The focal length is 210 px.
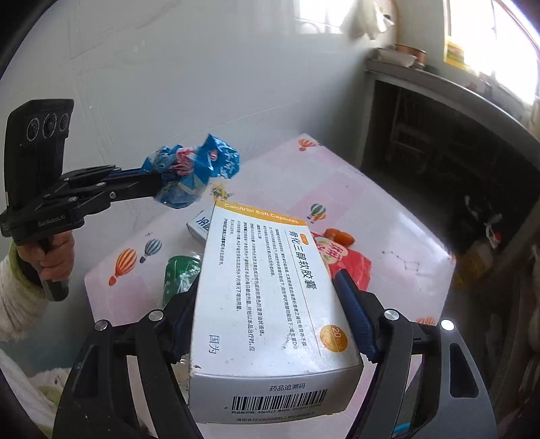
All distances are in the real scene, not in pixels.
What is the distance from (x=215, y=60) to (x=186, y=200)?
0.392 metres

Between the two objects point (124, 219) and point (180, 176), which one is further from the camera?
point (124, 219)

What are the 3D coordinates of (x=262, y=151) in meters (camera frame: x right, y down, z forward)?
(-0.046, -0.216, 0.618)

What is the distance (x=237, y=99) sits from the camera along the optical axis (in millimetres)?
452

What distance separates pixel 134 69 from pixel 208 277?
419mm

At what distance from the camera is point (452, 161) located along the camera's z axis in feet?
2.791

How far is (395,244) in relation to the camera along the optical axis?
37.6 cm

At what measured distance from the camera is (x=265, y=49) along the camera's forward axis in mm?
401

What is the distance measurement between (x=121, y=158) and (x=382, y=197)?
2.005 feet

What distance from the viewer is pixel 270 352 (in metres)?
0.066

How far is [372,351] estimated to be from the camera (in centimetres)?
6.2

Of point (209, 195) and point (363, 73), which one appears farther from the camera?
point (363, 73)

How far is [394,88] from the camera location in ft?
2.994

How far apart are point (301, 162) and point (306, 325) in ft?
1.768

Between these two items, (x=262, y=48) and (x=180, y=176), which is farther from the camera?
(x=262, y=48)

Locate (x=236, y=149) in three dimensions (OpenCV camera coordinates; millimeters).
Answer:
(-112, -200, 543)

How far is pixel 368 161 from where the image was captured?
3.919 feet

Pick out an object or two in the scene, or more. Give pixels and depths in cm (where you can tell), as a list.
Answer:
- small orange scrap (341, 236): 38.1 cm
- red snack bag (348, 263)
- crushed green plastic bottle (181, 274): 26.3 cm
